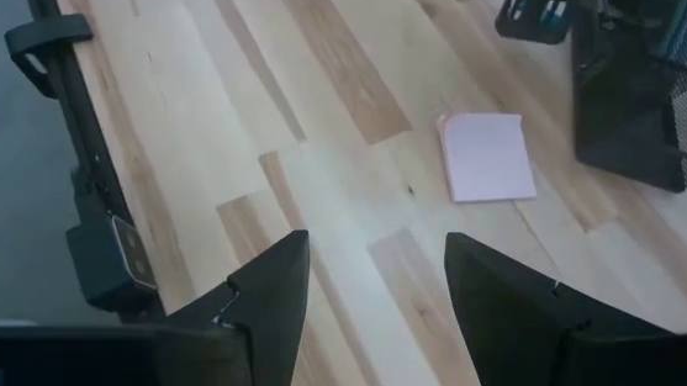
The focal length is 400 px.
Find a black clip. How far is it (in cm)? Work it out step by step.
Location: (38, 37)
Endpoints: (23, 72), (83, 17)
Span in pixels = sqrt((83 - 23)^2 + (72 - 17)^2) = 81 px
Physical span: about 6.8 cm
Distance from the camera = focal length * physical span / span in pixels = 400 * 6.8 / 81 = 33.6 cm
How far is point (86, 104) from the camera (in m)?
0.310
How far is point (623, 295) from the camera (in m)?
0.316
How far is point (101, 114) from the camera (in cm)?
30.8
